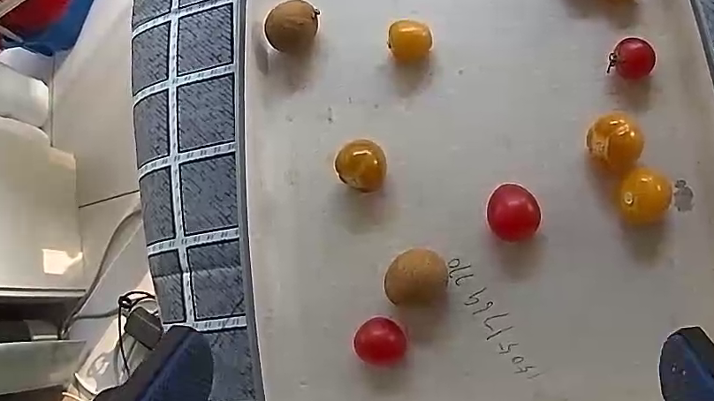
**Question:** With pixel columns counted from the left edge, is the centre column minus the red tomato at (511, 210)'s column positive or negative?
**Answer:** negative

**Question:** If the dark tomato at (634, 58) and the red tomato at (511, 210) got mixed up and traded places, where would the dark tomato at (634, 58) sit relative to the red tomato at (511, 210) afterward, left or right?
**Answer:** left

